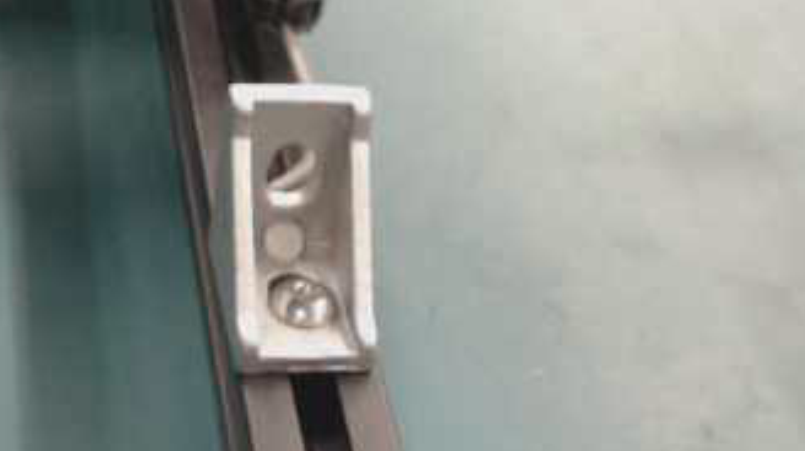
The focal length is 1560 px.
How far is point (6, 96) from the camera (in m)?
0.302
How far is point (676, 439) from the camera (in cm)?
26.9
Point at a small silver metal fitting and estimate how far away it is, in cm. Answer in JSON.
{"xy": [293, 236], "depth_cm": 21.7}
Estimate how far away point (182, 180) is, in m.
0.259
